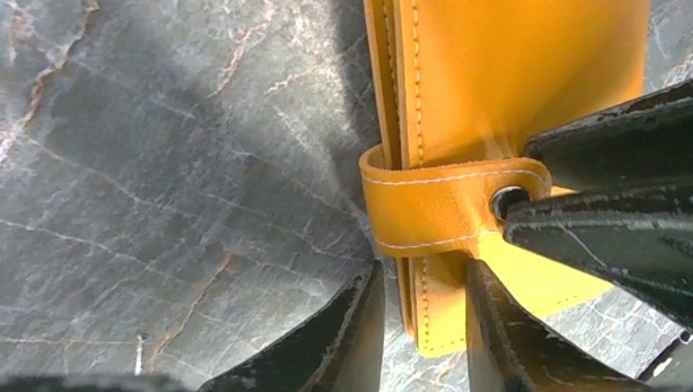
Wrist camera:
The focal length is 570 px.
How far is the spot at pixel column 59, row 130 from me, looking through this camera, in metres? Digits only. 0.113
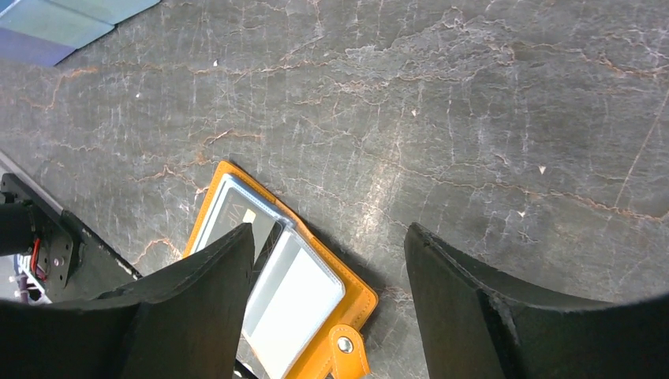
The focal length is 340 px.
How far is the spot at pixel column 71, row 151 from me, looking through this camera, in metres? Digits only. 0.389
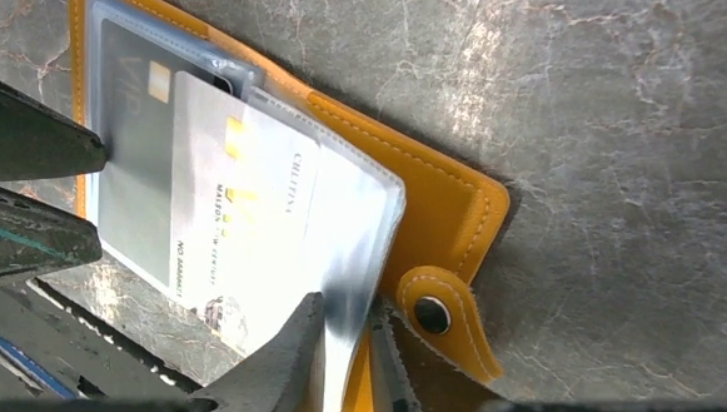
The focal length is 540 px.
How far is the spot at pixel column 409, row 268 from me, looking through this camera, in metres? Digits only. 0.143
